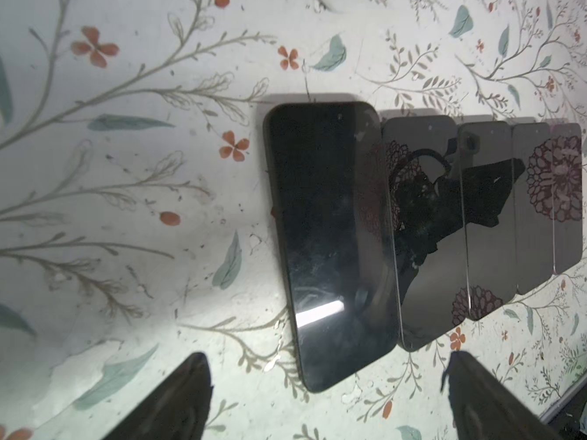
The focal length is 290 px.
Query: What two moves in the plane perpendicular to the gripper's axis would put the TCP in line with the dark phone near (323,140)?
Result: In the gripper's own frame, pointing the fingers straight at the dark phone near (323,140) calls for a shift of 3 millimeters to the left and 43 millimeters up.
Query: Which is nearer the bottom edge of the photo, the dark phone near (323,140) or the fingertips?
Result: The fingertips are nearer the bottom of the photo than the dark phone near (323,140).
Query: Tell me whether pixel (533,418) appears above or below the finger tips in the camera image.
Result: In the camera image, pixel (533,418) is below the finger tips.
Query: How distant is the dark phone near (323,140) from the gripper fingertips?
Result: From the end effector fingertips to the dark phone near (323,140) it is 105 millimeters.
